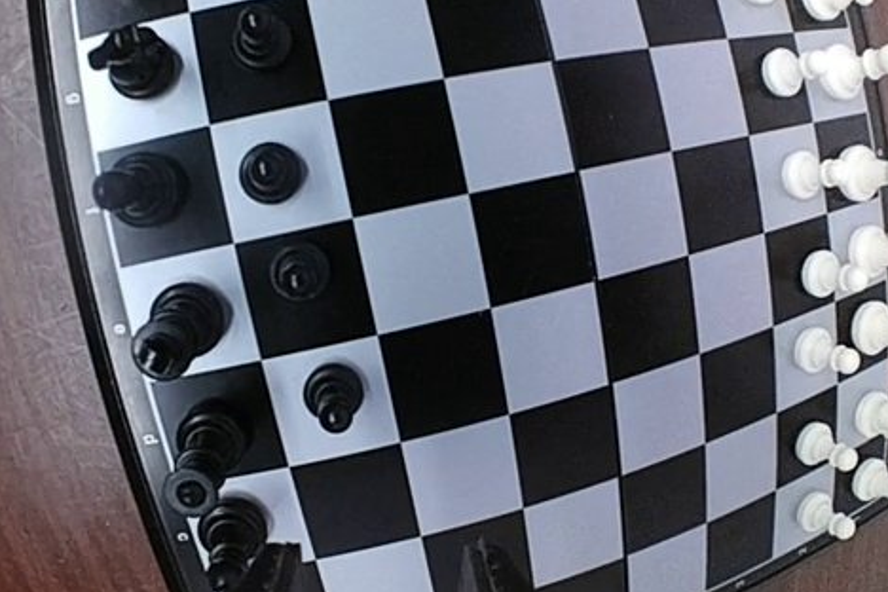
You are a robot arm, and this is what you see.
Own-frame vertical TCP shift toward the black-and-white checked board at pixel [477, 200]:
up
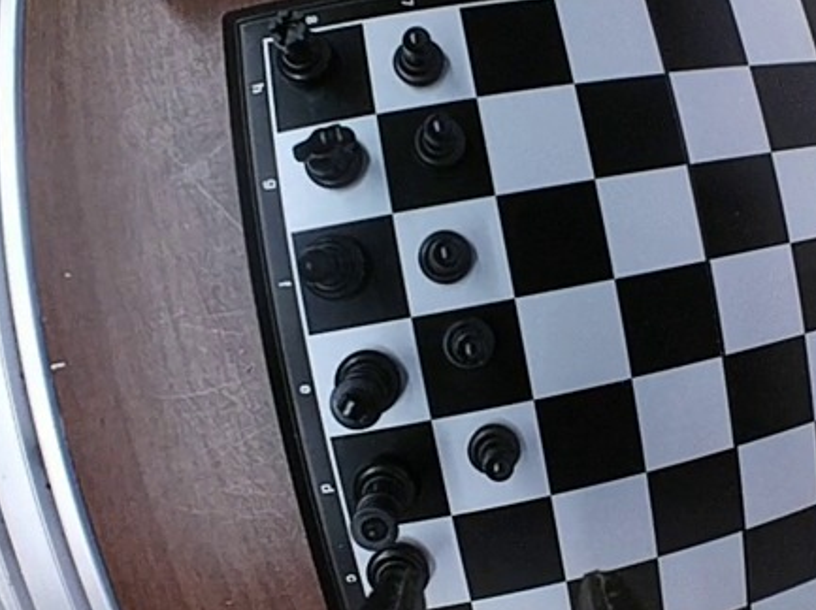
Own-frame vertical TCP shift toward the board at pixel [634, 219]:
up
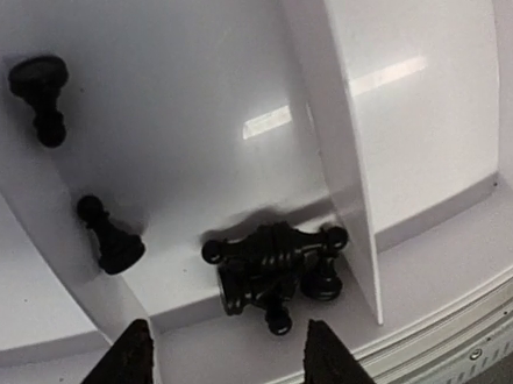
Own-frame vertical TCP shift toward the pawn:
up
